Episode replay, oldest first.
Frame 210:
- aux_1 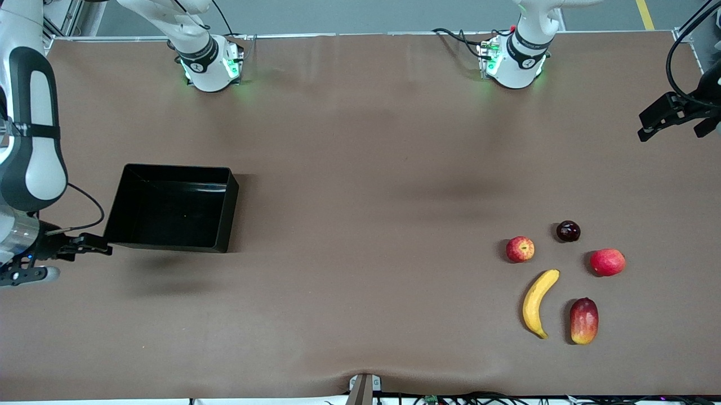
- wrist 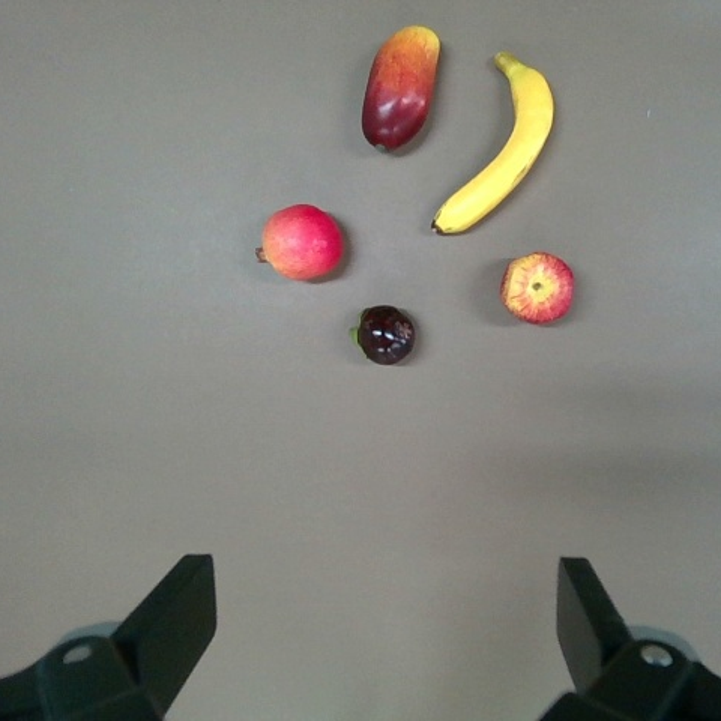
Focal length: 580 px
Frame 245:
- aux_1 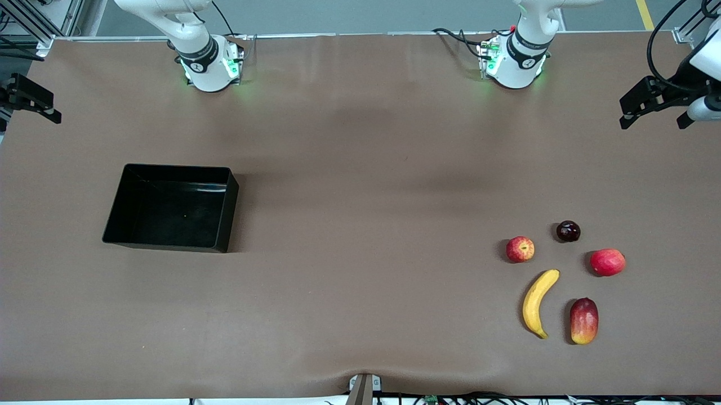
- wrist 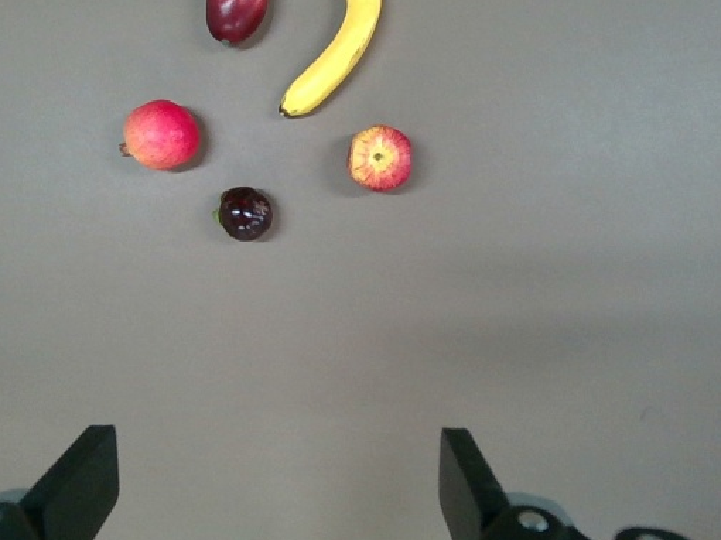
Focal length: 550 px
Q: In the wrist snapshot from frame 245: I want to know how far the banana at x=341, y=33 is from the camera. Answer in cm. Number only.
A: 59
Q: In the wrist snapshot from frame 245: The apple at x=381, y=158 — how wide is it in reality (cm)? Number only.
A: 7
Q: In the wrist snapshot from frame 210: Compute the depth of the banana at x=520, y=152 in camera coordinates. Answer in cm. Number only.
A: 57
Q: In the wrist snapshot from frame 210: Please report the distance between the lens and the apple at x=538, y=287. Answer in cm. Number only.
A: 56
